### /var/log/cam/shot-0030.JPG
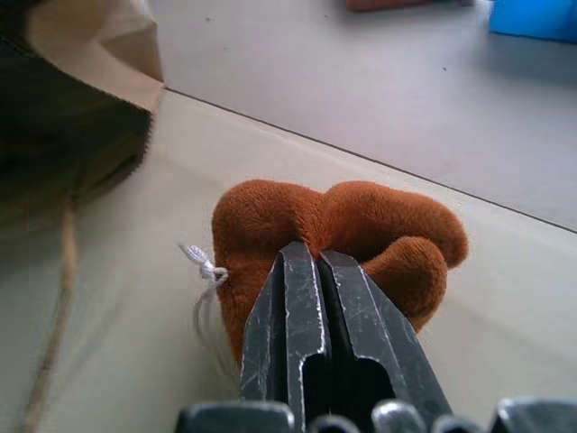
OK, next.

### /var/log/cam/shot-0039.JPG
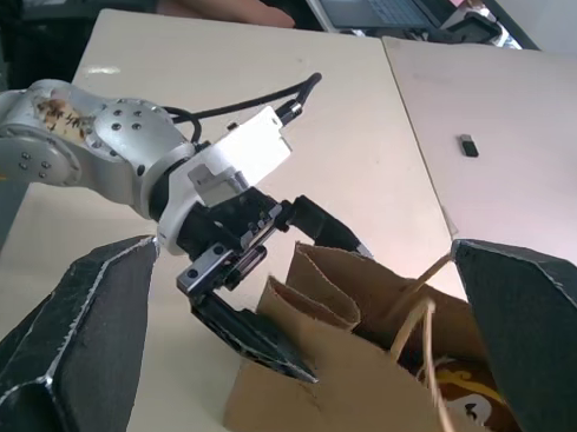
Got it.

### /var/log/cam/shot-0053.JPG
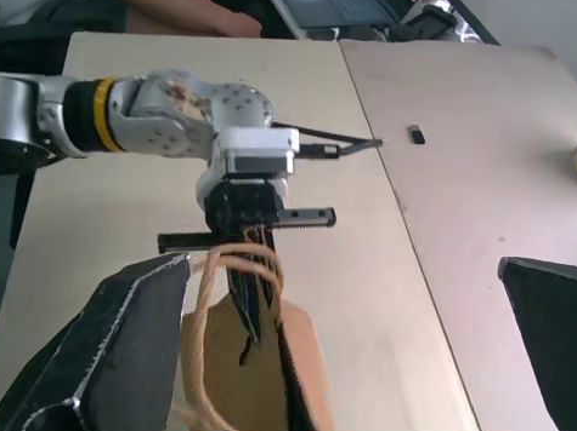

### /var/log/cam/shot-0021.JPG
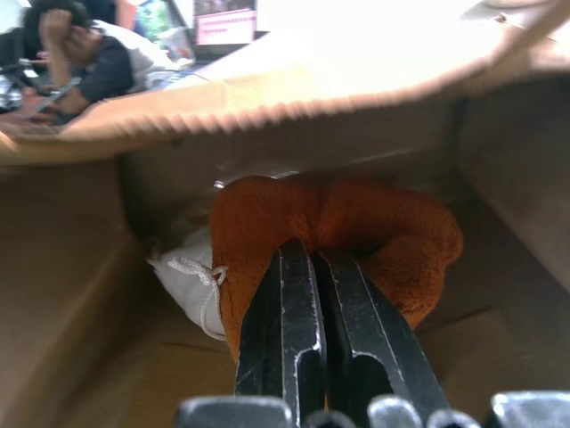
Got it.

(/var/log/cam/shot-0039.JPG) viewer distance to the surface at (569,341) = 7.1cm.
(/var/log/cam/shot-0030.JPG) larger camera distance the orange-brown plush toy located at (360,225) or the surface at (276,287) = The orange-brown plush toy located at (360,225).
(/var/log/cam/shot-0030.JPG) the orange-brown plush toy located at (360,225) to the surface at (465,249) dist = 3.1cm.
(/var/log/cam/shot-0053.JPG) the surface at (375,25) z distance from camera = 103.4cm.
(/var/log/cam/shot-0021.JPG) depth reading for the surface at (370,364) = 5.9cm.
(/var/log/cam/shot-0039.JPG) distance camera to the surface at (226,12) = 81.3cm.
